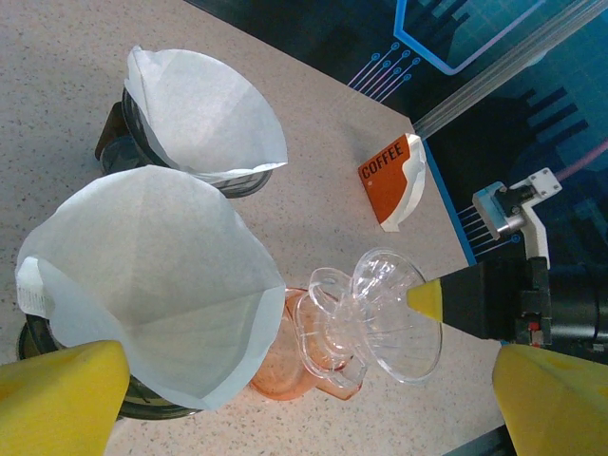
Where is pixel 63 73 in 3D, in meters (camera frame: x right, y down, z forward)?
(-0.255, -0.163, 0.388)

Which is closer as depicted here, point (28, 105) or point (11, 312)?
point (11, 312)

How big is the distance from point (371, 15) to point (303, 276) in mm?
512

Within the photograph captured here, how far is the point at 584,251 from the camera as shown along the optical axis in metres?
0.69

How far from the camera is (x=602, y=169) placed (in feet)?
2.25

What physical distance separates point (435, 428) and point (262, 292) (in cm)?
44.3

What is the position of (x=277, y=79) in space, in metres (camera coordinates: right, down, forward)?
(-0.046, -0.261, 0.649)

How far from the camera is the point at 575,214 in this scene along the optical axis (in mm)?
710

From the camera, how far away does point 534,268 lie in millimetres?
254

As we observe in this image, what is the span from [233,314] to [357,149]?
577 mm

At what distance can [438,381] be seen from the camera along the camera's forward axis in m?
0.55

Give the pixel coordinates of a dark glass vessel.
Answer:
[143,411]

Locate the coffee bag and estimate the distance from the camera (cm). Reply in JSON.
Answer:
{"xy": [394, 177], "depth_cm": 61.4}

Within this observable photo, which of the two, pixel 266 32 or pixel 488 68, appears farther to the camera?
pixel 488 68

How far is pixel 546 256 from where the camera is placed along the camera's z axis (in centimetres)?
27.2

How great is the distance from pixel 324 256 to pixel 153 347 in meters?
0.34

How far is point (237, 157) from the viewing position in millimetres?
270

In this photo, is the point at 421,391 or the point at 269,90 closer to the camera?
the point at 421,391

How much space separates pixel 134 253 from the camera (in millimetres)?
189
